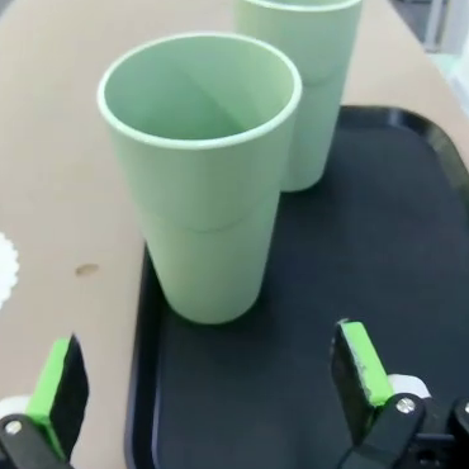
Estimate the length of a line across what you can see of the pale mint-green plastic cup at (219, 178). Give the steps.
Real size: about 7.2 cm
Endpoints: (118, 158), (279, 191)
Apparent size = sqrt((279 - 118)^2 + (191 - 158)^2) = 164 px
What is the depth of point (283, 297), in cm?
29.5
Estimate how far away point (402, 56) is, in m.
0.483
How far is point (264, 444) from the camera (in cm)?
23.0
